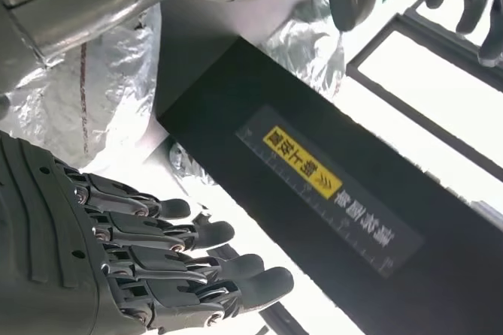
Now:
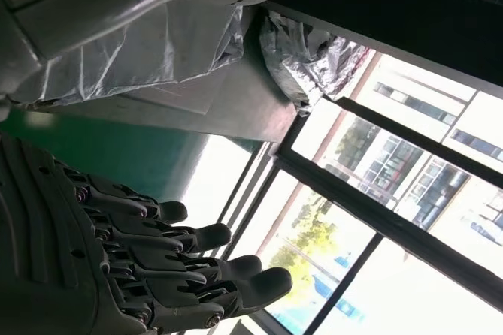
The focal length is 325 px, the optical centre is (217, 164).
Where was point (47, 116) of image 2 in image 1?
out of view
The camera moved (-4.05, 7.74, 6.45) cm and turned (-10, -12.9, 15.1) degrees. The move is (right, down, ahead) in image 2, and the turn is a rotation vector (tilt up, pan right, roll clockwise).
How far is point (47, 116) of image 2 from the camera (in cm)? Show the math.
Match in image 1: out of view, so can't triangulate
Depth by eye ≈ 33.0 cm
